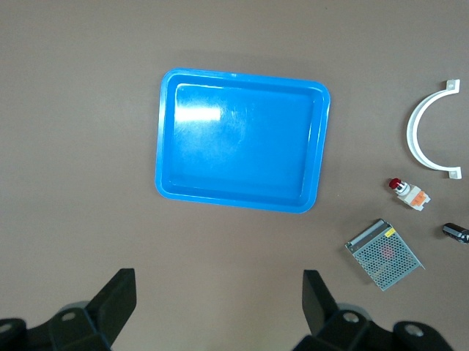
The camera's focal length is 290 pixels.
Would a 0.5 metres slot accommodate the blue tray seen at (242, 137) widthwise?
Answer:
Yes.
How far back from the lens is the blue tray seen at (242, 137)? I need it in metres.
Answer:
0.596 metres.
